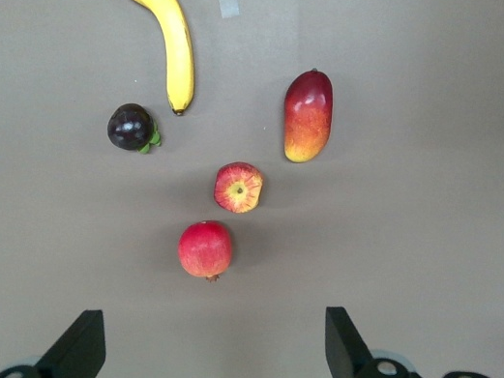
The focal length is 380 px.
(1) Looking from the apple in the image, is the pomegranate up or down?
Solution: down
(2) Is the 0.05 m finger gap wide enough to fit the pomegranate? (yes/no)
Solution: No
